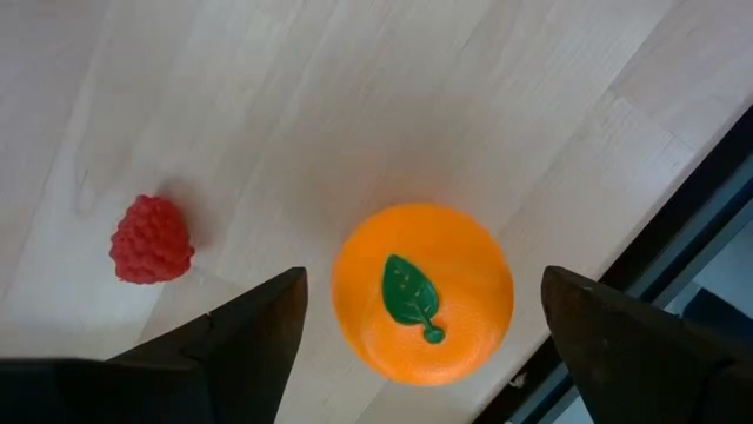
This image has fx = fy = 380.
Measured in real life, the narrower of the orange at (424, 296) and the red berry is the red berry.
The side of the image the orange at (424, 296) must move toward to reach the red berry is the left.
